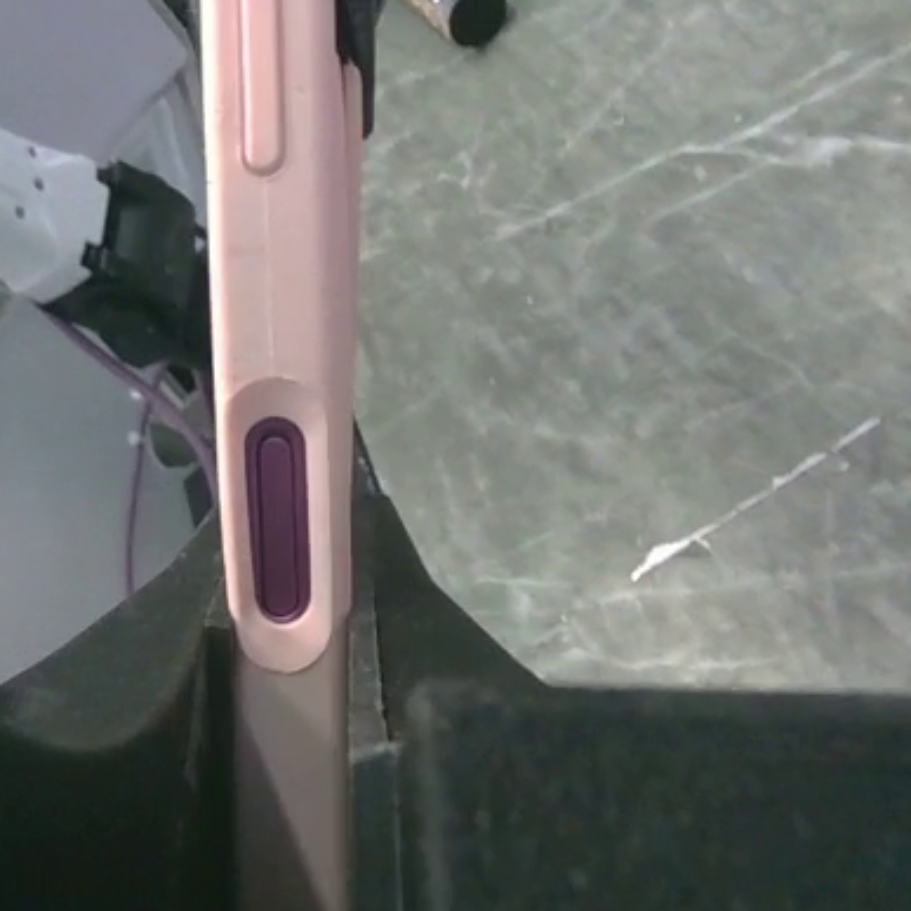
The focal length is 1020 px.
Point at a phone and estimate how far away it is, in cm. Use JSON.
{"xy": [283, 90], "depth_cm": 8.3}
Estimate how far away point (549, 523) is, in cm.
45.6
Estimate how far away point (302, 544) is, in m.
0.091
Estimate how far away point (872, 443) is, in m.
0.376
